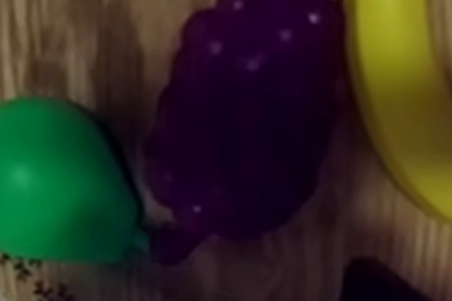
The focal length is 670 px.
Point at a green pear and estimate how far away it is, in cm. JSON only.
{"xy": [38, 179], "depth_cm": 25.3}
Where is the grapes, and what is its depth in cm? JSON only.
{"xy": [248, 107], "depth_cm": 22.8}
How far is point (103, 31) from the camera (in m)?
0.292
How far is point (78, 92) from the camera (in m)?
0.301
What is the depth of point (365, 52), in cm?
22.5
